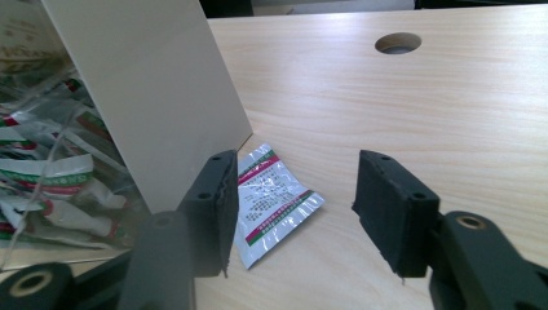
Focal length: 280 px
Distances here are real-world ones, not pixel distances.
* **d(point (485, 136), point (282, 146)):** 16 cm.
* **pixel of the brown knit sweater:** Not in view.
* **greater camera distance (point (142, 67), point (260, 125)):** Point (260, 125).
* **d_depth(point (478, 79), the small silver packet located at (270, 199)):** 4 cm.
